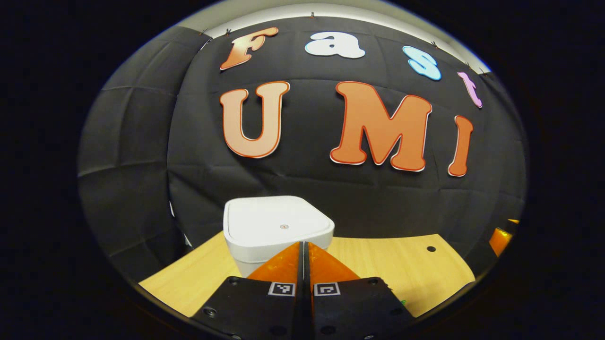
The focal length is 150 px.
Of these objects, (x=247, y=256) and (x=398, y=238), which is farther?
(x=398, y=238)

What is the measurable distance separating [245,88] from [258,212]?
1.791 ft

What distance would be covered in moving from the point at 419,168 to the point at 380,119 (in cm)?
24.4

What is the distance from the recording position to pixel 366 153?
0.467 meters

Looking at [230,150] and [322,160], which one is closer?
[322,160]

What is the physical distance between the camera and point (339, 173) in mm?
503

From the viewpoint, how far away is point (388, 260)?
0.429 m

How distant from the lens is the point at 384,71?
0.365 m

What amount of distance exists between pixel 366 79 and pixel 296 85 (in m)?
0.253

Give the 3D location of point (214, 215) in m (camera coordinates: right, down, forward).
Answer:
(-0.465, 0.254, 0.674)

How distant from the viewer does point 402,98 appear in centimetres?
37.8

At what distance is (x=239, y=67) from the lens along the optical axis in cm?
48.3

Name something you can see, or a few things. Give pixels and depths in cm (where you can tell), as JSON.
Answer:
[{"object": "pale wooden counter", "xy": [199, 278]}, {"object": "white square plastic garbage bin", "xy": [278, 227], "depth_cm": 26.8}]

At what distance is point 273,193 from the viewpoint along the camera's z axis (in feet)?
1.917

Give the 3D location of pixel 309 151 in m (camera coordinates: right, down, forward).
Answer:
(0.025, -0.081, 0.507)

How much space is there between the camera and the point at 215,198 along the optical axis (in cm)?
64.9

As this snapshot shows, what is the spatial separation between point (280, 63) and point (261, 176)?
530 mm

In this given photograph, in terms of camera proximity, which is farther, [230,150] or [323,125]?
[230,150]
